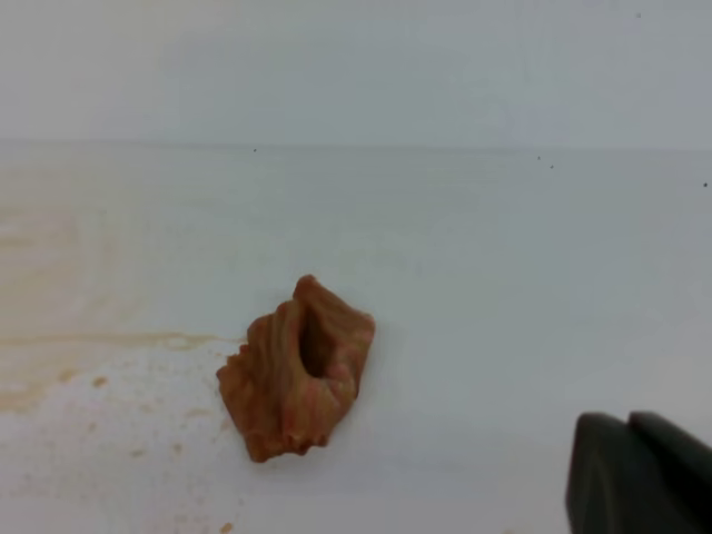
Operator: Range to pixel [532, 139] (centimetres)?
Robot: Close to 47.8 cm.
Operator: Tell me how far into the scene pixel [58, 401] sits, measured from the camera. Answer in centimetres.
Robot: 33.9 cm, roughly.
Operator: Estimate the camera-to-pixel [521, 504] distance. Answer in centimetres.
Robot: Approximately 30.1 cm.
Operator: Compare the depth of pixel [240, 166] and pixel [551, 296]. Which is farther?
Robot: Pixel [240, 166] is further away.
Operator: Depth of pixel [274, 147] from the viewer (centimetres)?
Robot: That's 49.4 cm.
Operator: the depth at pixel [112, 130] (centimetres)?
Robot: About 50.0 cm from the camera.
